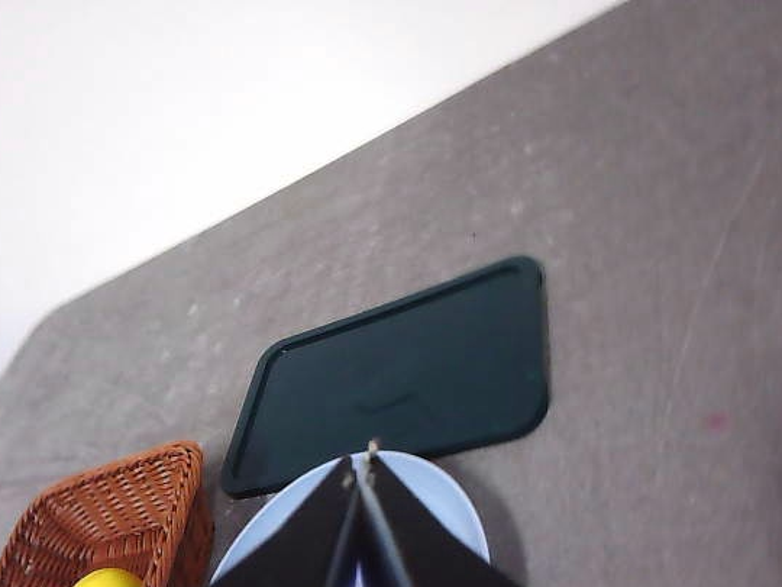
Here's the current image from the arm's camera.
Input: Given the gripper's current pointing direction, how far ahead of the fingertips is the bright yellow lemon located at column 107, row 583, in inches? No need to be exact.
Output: 10 inches
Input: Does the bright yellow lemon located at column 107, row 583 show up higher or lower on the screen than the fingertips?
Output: Lower
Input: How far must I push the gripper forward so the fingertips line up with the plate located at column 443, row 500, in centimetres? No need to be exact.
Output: 21 centimetres
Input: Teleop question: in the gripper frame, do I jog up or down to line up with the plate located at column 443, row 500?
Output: Down
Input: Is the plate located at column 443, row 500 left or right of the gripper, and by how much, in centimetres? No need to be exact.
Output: Right: 5 centimetres
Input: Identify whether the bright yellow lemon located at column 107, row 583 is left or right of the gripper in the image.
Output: Left
